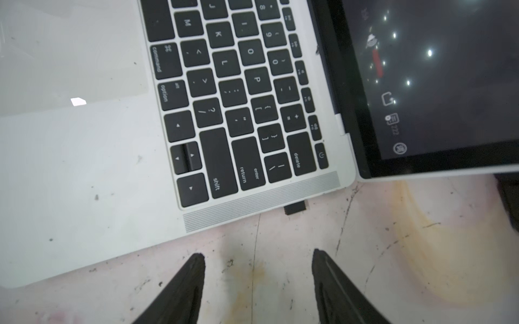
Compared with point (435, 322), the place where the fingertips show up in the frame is higher.
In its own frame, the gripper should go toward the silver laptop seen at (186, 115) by 46 mm to the left and 59 mm up.
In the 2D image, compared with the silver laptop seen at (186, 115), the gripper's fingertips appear lower.
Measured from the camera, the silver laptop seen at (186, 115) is 115 mm away.
